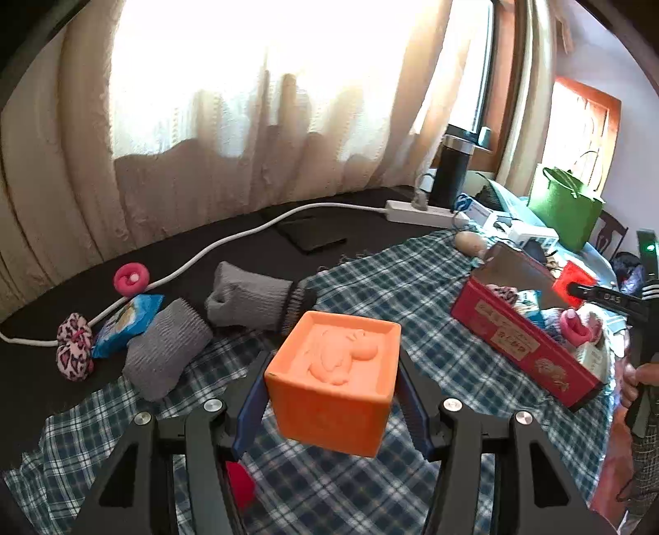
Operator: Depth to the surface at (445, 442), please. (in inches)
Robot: It's 2.4 in away.
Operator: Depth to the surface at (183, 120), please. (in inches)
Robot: It's 10.1 in away.
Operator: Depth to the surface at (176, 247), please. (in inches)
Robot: It's 13.5 in away.
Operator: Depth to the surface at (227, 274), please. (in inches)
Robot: It's 8.2 in away.
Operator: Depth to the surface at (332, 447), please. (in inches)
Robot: It's 4.2 in away.
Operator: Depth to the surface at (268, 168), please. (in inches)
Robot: It's 16.0 in away.
